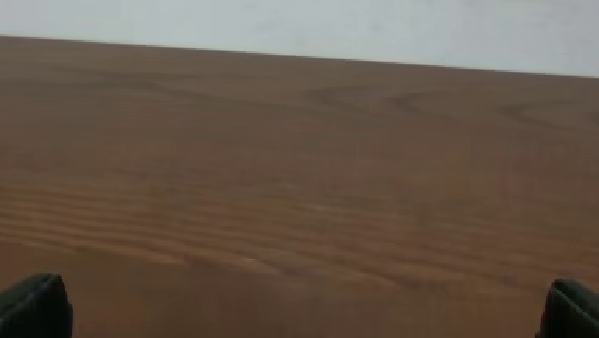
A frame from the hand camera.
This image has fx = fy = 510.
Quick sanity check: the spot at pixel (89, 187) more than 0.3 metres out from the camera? yes
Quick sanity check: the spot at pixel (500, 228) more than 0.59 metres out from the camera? no
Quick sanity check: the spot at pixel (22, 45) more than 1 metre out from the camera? no
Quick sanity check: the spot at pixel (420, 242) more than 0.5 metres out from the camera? no
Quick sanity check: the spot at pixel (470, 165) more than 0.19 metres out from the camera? yes
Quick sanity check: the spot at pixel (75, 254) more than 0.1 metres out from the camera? yes
